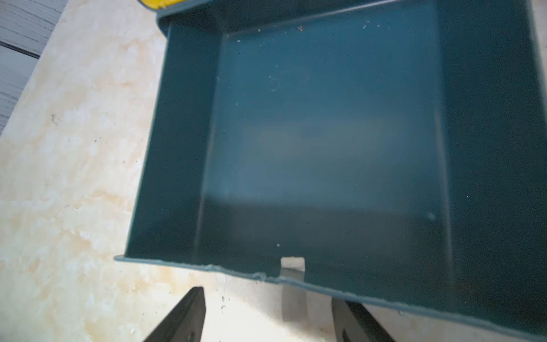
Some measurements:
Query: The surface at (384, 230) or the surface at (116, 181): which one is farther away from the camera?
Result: the surface at (116, 181)
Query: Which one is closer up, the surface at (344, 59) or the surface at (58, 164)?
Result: the surface at (344, 59)
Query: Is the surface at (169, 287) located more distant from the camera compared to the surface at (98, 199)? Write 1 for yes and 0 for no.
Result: 0
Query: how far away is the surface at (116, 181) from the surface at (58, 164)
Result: approximately 10.7 cm
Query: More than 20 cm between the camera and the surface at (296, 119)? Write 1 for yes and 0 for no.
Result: 0
